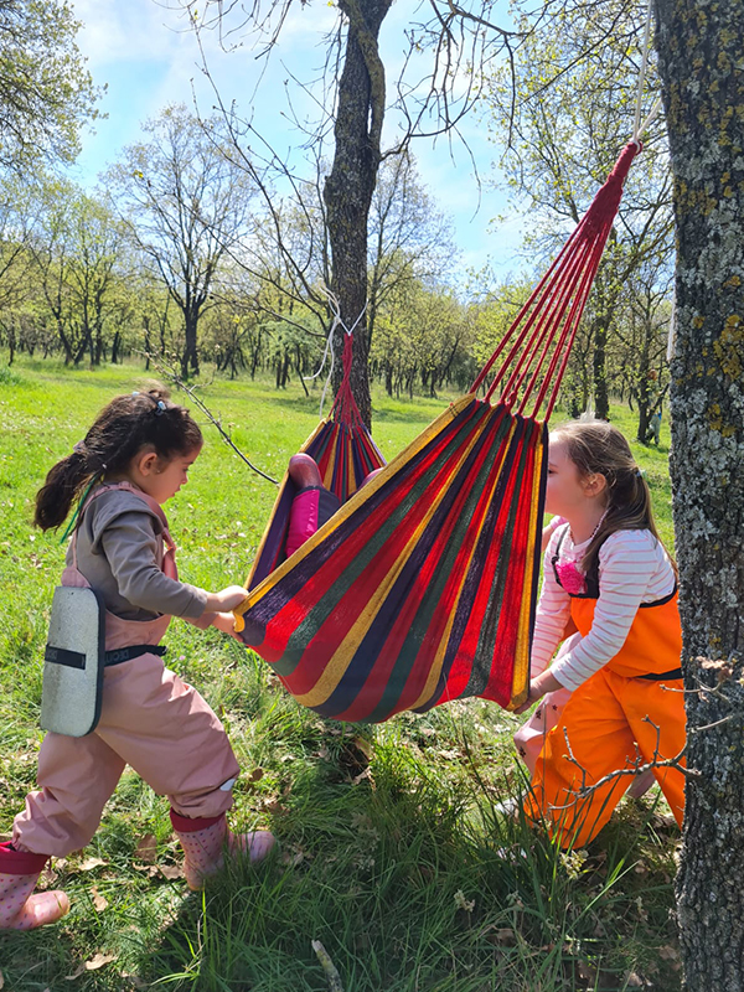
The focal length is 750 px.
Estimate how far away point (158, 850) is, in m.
1.62
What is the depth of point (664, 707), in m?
1.50
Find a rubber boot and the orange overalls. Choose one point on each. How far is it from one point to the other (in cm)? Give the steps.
Rubber boot: pixel (213, 846), depth ≈ 150.3 cm
Orange overalls: pixel (614, 724), depth ≈ 156.8 cm
Gap in the image plane ≈ 85.1 cm
Depth gap = 156.8 − 150.3 = 6.5 cm
Total distance = √(gap in the image plane² + depth gap²) = √(85.1² + 6.5²) = 85.3 cm
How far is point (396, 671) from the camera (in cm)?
148.2
